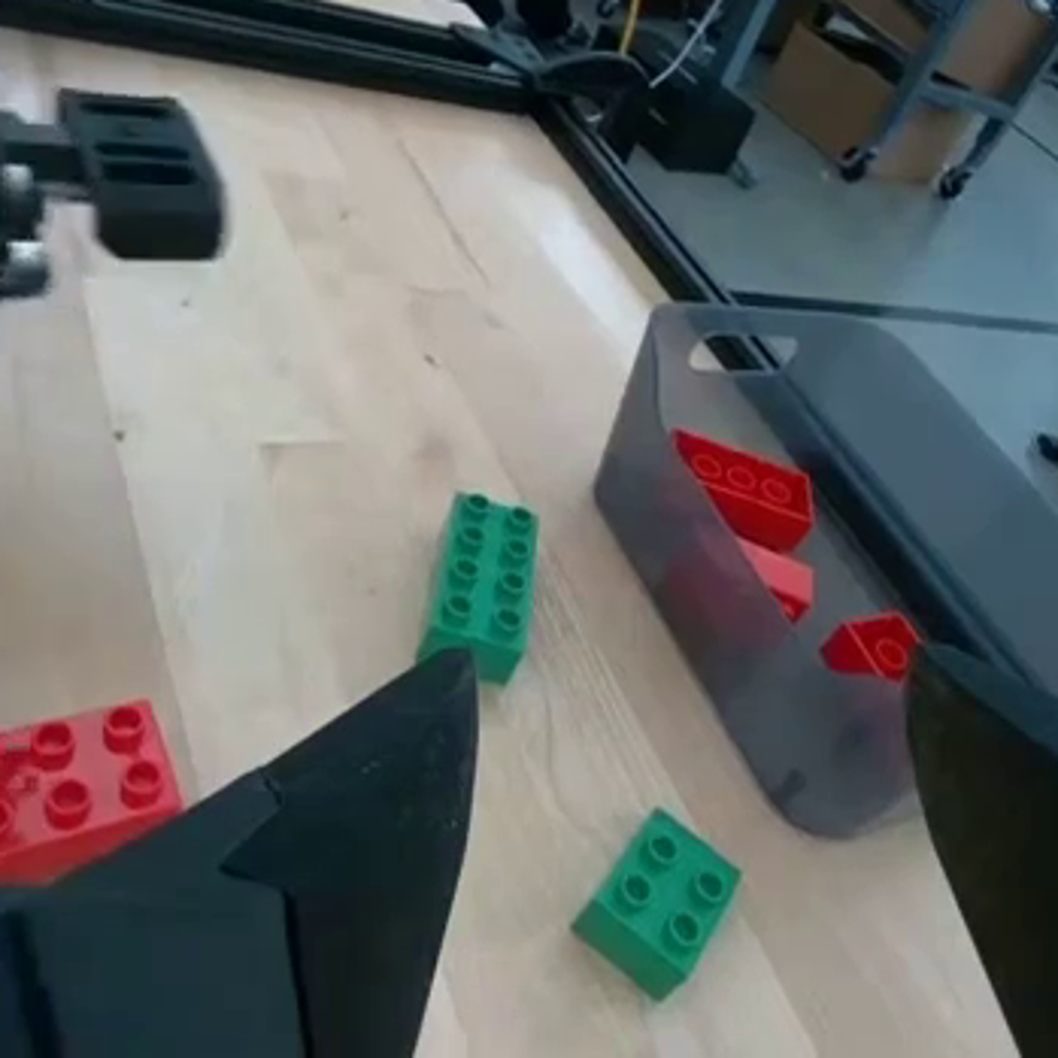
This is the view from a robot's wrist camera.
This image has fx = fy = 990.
width (the green block at (653, 917)) (inches)	1.2
camera depth of the green block at (653, 917) (inches)	10.3
